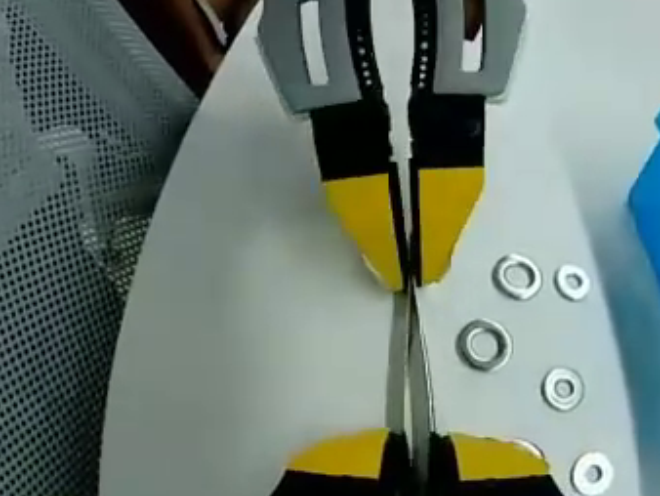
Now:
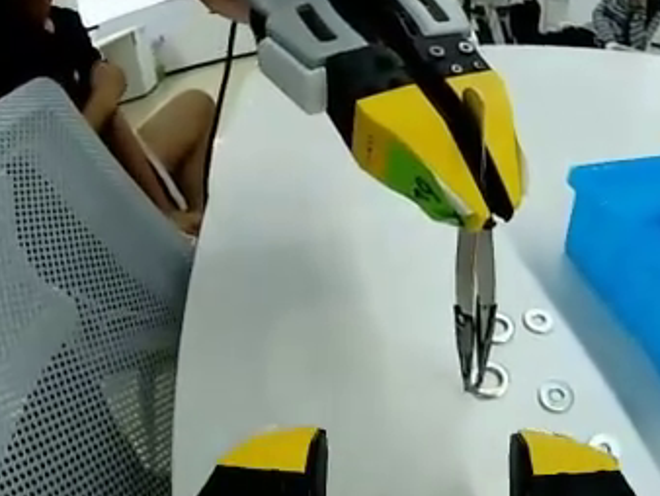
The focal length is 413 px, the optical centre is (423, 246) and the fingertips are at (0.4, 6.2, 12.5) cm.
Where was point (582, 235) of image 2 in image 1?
[653, 189]
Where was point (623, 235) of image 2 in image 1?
out of view
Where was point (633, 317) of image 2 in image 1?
out of view
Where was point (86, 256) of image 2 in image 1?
[75, 111]
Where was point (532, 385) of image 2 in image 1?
[538, 367]
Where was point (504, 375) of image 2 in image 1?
[508, 344]
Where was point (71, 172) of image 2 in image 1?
[65, 19]
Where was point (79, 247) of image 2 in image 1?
[68, 101]
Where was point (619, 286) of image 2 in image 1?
out of view
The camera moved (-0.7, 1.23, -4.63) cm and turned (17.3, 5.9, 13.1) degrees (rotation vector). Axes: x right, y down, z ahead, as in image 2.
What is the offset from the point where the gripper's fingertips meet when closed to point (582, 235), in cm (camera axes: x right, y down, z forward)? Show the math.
In image 1: (653, 189)
Lens distortion: too large to triangulate
Estimated depth ≈ 21.9 cm
Right of the camera ≈ 8.9 cm
Down from the camera ≈ -0.6 cm
Offset = (right, down, depth) − fingertips = (8.9, -0.6, 21.9) − (0.4, 6.2, 12.5) = (8.5, -6.8, 9.4) cm
Between the fingers? no
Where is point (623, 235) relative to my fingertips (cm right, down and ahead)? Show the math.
In image 1: out of view, so can't triangulate
Estimated depth ≈ 18.4 cm
Right of the camera ≈ 9.7 cm
Down from the camera ≈ -0.6 cm
Offset = (right, down, depth) − fingertips = (9.7, -0.6, 18.4) − (0.4, 6.2, 12.5) = (9.3, -6.8, 5.9) cm
Between the fingers? no
